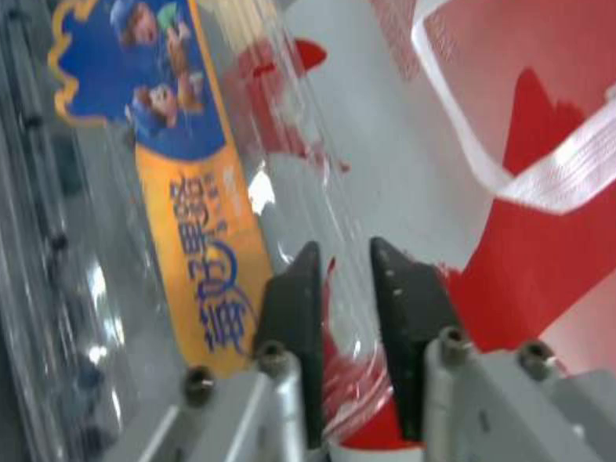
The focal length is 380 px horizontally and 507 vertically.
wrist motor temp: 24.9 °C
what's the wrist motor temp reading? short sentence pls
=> The wrist motor temperature reads 24.9 °C.
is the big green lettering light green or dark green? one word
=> Blue
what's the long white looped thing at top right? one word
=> Strap
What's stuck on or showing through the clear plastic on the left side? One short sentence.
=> A label with cartoon figures is on the clear plastic.
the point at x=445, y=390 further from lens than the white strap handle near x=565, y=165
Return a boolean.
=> false
